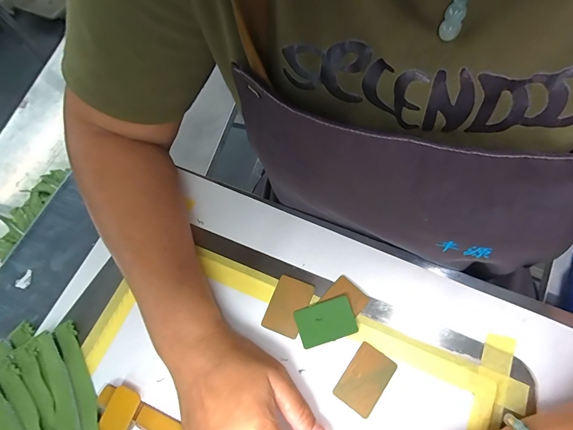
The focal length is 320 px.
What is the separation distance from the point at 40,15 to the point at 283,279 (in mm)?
2474

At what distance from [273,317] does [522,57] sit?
25.6cm

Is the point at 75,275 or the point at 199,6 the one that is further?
the point at 75,275

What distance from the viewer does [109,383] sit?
29.3cm

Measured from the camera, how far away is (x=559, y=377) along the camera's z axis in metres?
0.252

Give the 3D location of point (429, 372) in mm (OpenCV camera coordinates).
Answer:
(123, 135, 264)

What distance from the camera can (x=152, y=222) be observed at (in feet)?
0.954

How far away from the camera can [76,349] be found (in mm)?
309

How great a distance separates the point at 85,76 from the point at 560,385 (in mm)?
457

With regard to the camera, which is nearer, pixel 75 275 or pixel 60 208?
pixel 75 275

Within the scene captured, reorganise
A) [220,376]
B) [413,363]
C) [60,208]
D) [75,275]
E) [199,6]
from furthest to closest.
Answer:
[60,208]
[75,275]
[413,363]
[220,376]
[199,6]

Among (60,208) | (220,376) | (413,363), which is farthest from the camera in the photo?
(60,208)

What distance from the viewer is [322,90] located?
214 mm

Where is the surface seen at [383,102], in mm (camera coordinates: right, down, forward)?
(62, -70, 205)

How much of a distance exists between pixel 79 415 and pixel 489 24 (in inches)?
15.75

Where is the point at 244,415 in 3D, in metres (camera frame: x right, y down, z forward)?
(-0.029, 0.141, 0.223)

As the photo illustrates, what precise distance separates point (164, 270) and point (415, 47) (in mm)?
241

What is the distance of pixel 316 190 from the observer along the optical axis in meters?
0.254

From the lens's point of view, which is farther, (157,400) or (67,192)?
(67,192)

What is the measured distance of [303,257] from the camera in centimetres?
31.7

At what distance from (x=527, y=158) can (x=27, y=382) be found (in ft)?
1.400

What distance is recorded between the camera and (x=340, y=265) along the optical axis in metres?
0.310

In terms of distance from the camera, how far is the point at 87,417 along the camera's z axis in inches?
10.97
